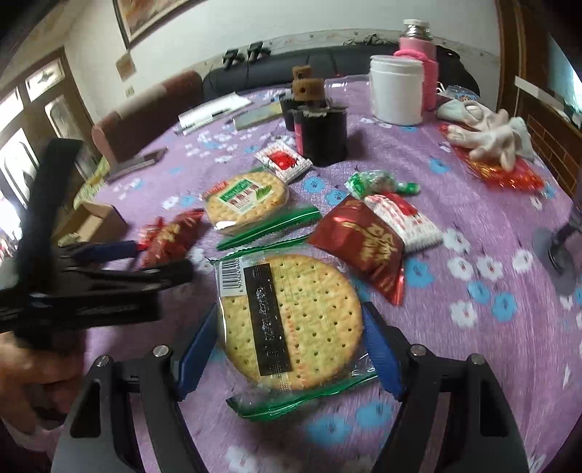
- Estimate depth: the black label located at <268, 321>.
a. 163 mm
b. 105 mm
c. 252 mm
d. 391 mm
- b.
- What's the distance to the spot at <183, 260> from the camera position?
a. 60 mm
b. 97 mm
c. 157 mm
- c.
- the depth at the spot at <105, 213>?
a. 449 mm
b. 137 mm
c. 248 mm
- c.
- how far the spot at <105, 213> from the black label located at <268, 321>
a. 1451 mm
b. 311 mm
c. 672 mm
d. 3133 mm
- b.
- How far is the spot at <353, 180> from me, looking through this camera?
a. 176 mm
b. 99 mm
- a.
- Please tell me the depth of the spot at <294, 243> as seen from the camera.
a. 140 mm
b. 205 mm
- a.
